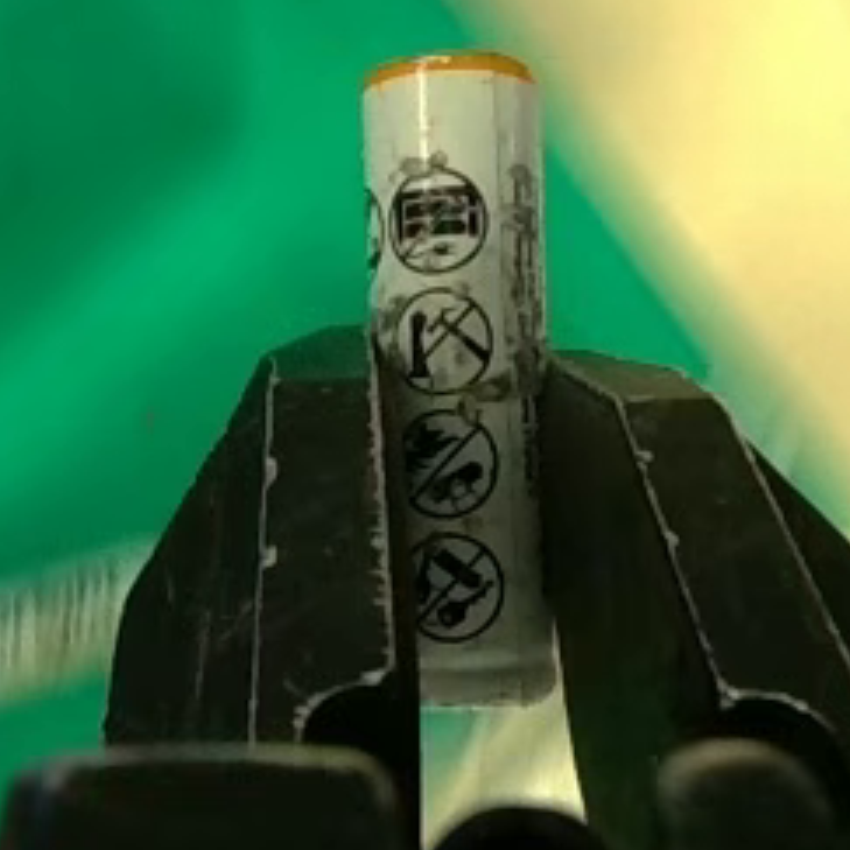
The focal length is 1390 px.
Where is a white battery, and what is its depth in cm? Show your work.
Position in the image: (452, 120)
Endpoints: (450, 53), (467, 700)
Size in the image = √((467 - 450)² + (700 - 53)²) = 647 px
True size ≈ 4.9 cm
Distance = focal length · true size / size in the image = 1390 · 4.9 / 647 = 10.5 cm
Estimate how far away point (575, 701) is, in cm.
9.2
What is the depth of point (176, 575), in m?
0.071
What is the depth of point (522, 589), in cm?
10.2
